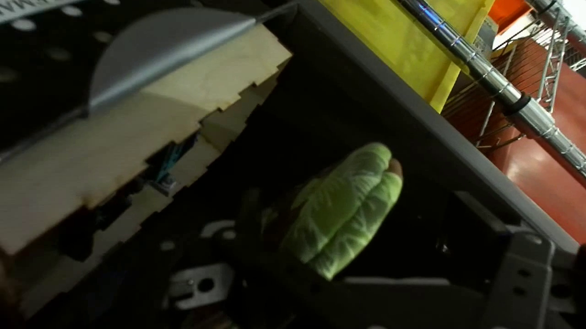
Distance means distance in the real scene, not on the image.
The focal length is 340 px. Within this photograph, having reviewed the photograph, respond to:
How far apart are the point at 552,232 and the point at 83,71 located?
33.4cm

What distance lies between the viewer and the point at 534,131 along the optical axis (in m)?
0.388

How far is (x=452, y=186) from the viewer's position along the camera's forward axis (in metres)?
0.284

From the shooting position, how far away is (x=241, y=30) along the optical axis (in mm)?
180

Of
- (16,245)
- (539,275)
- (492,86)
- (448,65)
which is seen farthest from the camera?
(448,65)

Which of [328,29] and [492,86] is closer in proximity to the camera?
[328,29]

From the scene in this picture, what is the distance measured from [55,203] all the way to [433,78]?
0.421 metres

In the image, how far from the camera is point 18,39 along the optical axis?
0.130m

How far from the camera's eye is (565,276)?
11.0cm

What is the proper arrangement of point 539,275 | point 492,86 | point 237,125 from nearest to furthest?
point 539,275 → point 237,125 → point 492,86

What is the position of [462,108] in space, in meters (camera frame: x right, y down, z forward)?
(0.282, -0.094, 0.562)

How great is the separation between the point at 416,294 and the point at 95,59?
14.9 centimetres

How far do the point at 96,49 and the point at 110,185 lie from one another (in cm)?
6.0

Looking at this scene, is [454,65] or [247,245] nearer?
[247,245]

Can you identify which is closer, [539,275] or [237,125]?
[539,275]

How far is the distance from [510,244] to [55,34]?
0.631 ft

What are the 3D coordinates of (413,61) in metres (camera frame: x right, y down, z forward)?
(0.156, -0.134, 0.437)

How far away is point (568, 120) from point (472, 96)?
0.491ft

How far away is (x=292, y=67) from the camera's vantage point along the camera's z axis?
283mm

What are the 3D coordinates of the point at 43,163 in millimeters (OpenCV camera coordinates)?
(-91, 0, 123)

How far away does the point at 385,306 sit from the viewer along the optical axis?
0.081 metres

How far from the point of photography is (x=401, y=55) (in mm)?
434

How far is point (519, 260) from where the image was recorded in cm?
9.6
